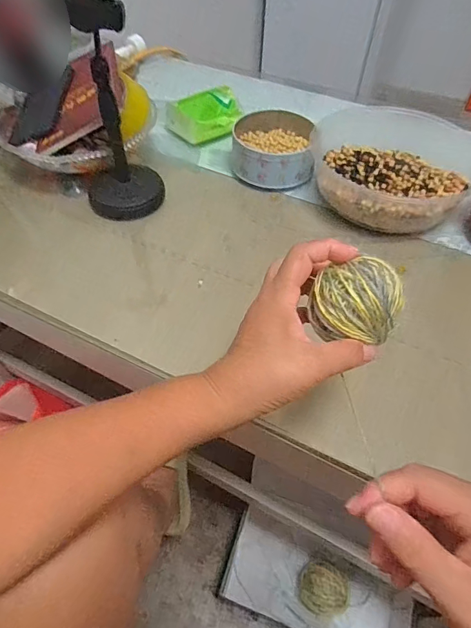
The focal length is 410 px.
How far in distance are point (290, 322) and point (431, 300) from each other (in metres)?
0.303

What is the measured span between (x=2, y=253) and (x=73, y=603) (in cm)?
51.9

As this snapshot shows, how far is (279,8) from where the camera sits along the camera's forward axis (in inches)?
61.20

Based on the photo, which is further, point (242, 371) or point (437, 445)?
point (437, 445)

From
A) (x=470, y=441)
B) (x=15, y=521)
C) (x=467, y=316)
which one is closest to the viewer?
(x=15, y=521)

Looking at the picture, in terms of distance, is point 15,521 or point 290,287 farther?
point 290,287

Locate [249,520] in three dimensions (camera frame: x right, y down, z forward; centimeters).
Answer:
(2.7, 40.5, 80.2)

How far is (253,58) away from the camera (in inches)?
66.81

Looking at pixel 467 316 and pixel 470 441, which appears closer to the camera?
pixel 470 441

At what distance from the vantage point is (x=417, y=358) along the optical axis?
1.475 ft

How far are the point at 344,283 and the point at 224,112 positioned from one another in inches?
21.02

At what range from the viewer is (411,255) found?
54.5 cm

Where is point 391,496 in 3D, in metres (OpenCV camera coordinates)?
(0.087, 0.102, 0.227)

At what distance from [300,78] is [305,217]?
1.402 meters

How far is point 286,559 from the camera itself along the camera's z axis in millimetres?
779

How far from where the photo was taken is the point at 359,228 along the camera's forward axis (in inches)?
22.49

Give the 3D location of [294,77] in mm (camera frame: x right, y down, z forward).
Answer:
(246, -988, 1703)

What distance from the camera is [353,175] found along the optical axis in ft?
1.954

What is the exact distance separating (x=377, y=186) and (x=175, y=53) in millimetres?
619

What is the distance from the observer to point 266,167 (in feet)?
1.932

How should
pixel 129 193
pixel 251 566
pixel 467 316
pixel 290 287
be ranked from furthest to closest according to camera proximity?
pixel 251 566
pixel 129 193
pixel 467 316
pixel 290 287

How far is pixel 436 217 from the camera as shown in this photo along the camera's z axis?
54.1cm

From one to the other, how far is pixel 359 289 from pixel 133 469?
0.612 feet
